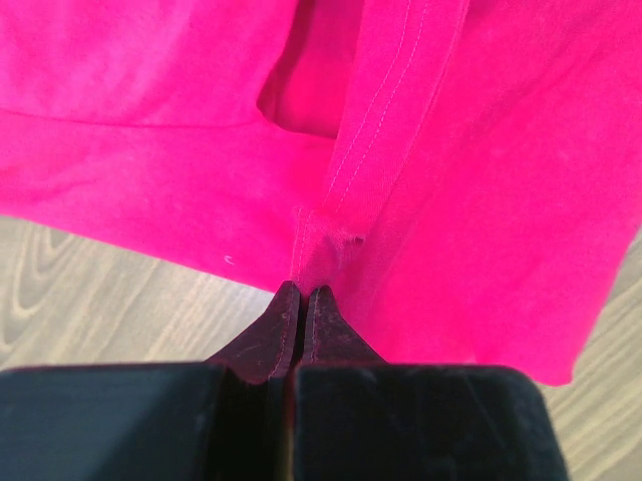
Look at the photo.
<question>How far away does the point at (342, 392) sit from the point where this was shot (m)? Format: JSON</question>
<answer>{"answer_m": 0.033}</answer>
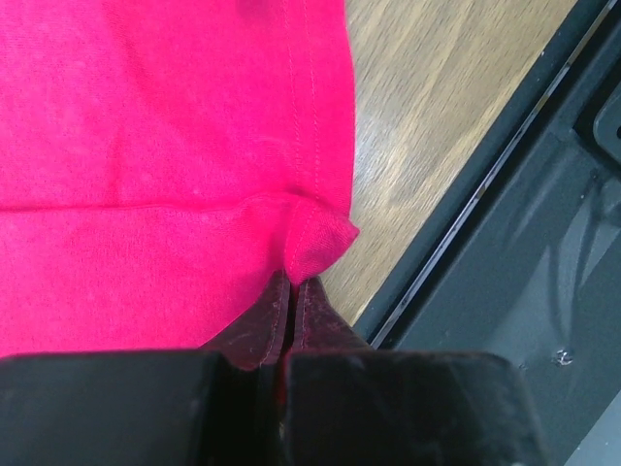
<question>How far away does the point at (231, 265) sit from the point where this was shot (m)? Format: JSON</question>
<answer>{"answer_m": 0.148}</answer>
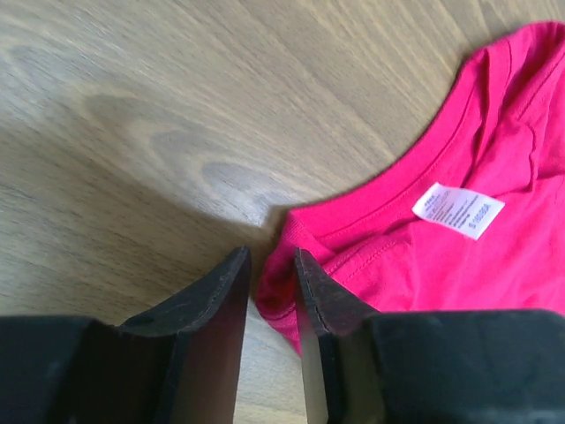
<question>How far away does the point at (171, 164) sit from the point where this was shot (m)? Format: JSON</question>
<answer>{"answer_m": 0.129}</answer>
